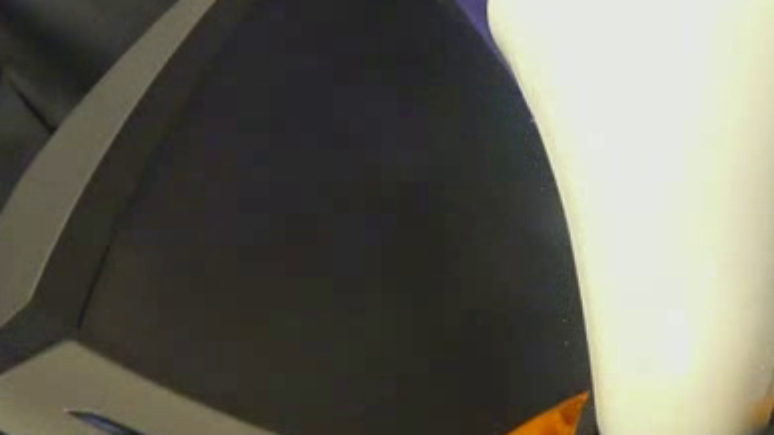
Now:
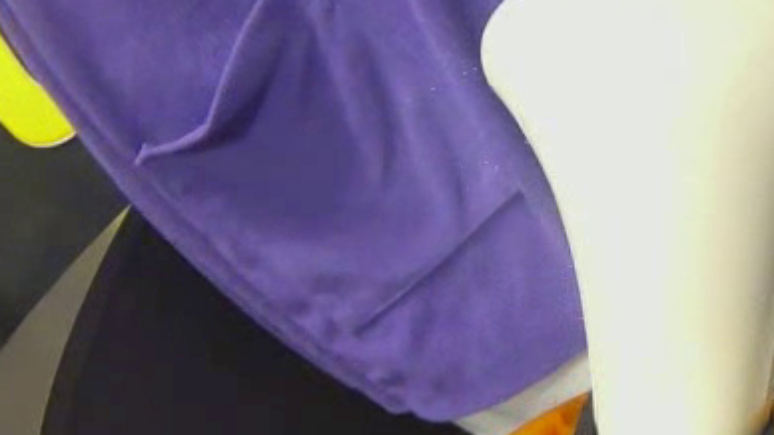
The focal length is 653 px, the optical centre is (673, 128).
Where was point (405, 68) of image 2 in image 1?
out of view
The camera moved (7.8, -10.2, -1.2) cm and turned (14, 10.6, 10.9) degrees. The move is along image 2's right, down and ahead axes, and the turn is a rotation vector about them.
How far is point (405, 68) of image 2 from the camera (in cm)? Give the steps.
Same point in image 1: out of view, so can't triangulate
Estimated depth ≈ 23.3 cm
